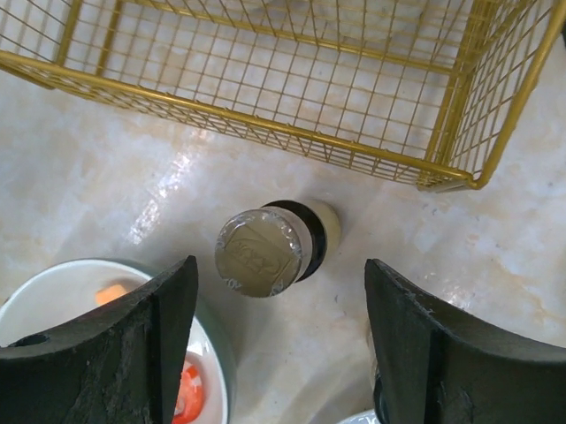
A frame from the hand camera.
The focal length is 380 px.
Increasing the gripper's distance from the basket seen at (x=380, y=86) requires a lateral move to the left.
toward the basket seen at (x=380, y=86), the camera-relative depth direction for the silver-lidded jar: farther
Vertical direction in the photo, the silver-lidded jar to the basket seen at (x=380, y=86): up.
